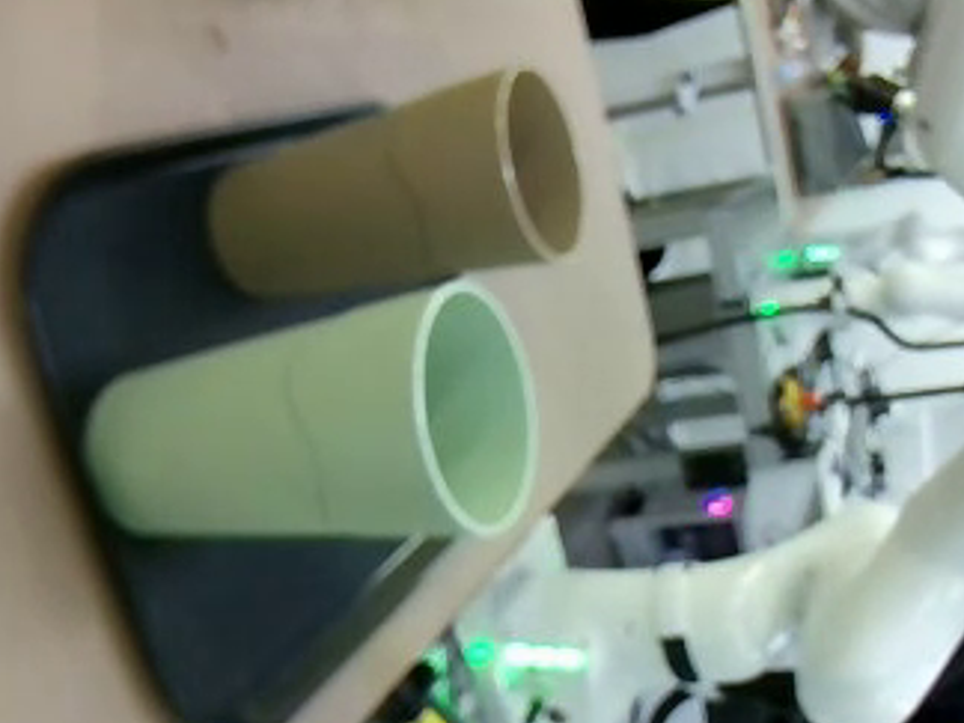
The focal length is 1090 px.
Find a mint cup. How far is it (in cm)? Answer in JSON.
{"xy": [373, 421], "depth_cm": 33.1}
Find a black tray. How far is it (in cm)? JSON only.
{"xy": [239, 620], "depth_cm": 47.5}
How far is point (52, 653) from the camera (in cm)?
37.7
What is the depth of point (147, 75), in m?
0.45
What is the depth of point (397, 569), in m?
0.60
